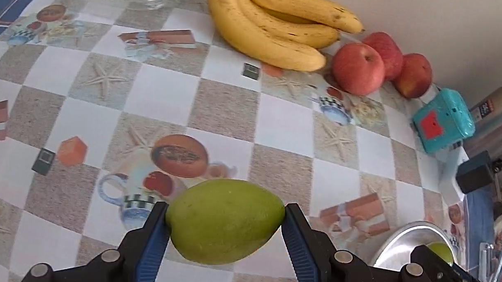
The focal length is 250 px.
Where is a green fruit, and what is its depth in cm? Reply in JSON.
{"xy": [220, 221], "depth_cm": 9.3}
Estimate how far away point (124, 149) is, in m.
0.220
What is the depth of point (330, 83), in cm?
31.7
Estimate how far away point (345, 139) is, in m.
0.276
